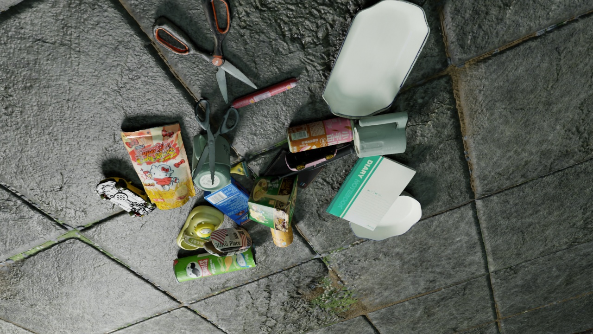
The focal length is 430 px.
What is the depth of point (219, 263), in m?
1.200
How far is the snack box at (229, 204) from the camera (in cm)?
109.4
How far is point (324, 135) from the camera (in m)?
0.916
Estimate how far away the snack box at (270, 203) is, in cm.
104.5
